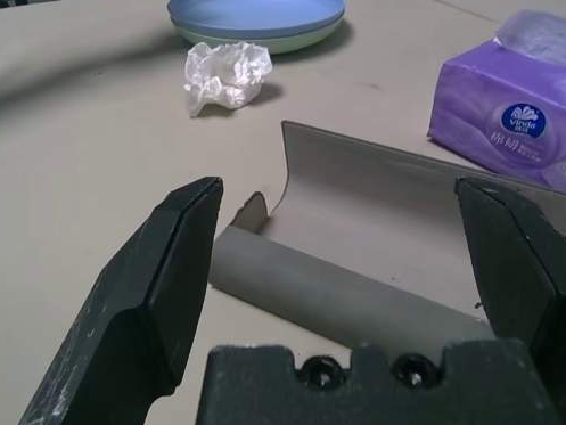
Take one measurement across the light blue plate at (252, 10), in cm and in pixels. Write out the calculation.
Actual span ≈ 19.2 cm
Edges: (169, 10), (343, 10)
Span in pixels = 343 - 169 = 174 px
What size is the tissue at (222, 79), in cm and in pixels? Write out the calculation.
Actual span ≈ 6.3 cm
Edges: (185, 80), (264, 78)
Span in pixels = sqrt((264 - 185)^2 + (80 - 78)^2) = 79 px
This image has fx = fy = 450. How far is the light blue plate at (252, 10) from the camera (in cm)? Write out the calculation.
Depth = focal length * actual span / span in pixels = 450 * 19.2 / 174 = 49.7 cm
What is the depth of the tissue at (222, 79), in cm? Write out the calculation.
Depth = focal length * actual span / span in pixels = 450 * 6.3 / 79 = 35.9 cm
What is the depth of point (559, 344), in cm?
8.0
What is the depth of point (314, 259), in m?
0.21
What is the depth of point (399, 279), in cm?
23.0
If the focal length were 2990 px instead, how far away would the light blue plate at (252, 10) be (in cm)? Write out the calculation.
Depth = focal length * actual span / span in pixels = 2990 * 19.2 / 174 = 329.9 cm
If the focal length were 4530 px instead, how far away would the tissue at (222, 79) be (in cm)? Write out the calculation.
Depth = focal length * actual span / span in pixels = 4530 * 6.3 / 79 = 361.3 cm
